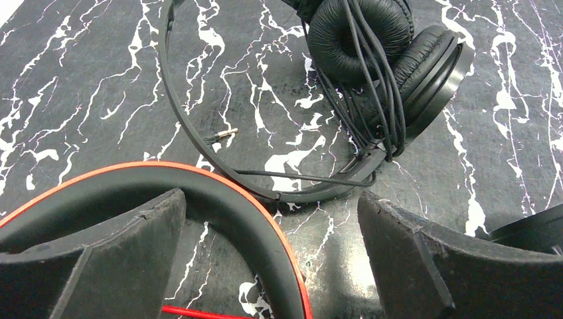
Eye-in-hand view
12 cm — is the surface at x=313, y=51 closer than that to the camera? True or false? False
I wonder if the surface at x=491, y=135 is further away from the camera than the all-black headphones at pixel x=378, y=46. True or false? True
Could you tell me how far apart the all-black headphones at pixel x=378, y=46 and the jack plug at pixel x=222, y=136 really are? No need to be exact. 11 cm
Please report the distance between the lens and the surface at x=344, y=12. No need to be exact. 17 cm
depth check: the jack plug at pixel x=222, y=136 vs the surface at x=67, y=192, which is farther The jack plug at pixel x=222, y=136
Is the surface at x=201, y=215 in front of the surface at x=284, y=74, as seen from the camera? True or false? True
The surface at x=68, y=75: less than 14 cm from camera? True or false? False
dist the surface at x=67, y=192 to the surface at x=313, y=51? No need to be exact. 18 cm
